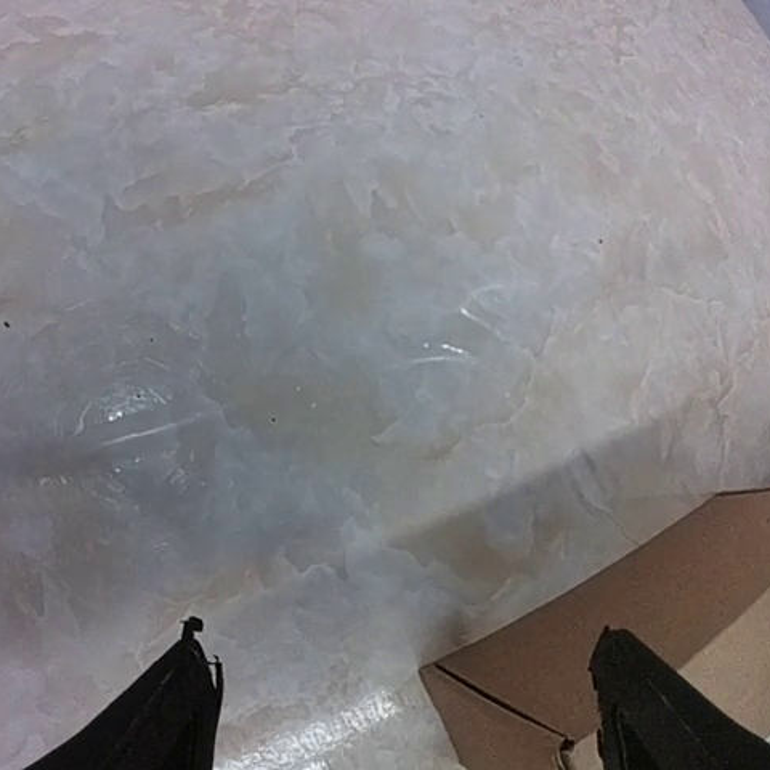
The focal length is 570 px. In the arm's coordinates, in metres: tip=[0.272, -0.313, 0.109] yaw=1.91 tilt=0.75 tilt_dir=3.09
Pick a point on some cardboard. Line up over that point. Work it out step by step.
Cardboard: at (753, 589)
Spot straight below the gripper: (303, 594)
Error right in the image: about 0.126 m
Error up in the image: about -0.003 m
Image right, in the arm's axes = (cos(yaw), sin(yaw)) = (cos(1.91), sin(1.91)) = (-0.333, 0.943)
Image up, in the arm's axes = (-sin(yaw), cos(yaw)) = (-0.943, -0.333)
Move = error right * image right + error up * image up = 0.126 * (-0.333, 0.943) + (-0.003) * (-0.943, -0.333) = (-0.039, 0.120) m
Goal = tip + move = (0.272, -0.313) + (-0.039, 0.120) = (0.233, -0.193) m
Distance to move = sqrt((-0.039)^2 + 0.120^2) = 0.126 m
Already lined up (within 0.02 m)? 0.126 >= 0.02, so no
